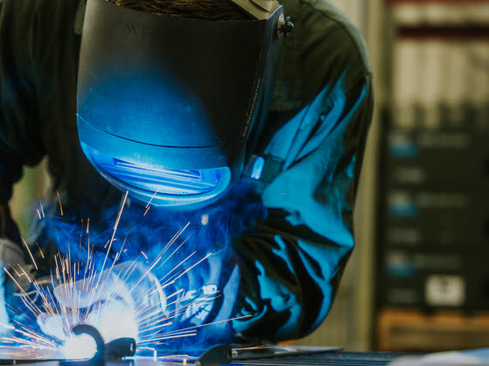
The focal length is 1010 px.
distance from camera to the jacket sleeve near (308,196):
1.4 m
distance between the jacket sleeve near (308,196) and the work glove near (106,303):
0.3 m
